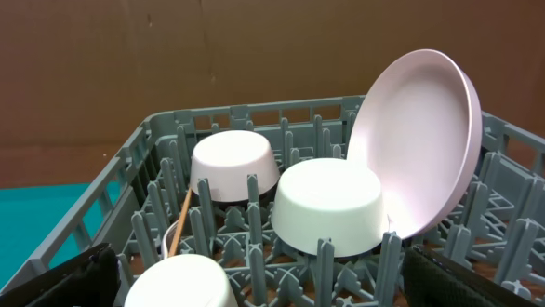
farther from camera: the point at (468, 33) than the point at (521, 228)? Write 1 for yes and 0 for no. 1
